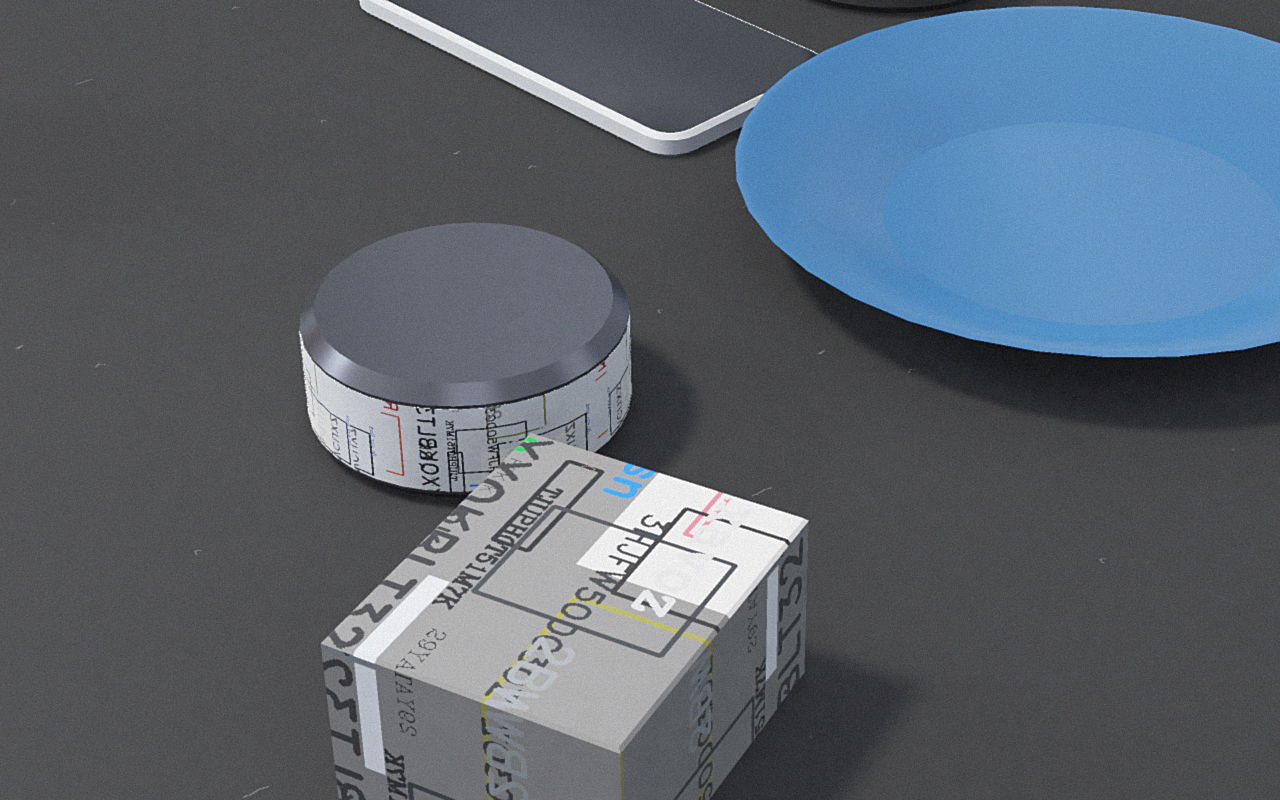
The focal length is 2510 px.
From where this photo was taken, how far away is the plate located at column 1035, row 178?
754 millimetres

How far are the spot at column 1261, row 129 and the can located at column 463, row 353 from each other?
281 millimetres

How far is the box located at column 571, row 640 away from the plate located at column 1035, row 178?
295 millimetres

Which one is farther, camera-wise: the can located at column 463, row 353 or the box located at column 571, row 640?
the can

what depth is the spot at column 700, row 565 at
537 millimetres

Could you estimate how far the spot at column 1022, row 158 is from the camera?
764 millimetres

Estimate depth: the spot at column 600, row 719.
497 millimetres

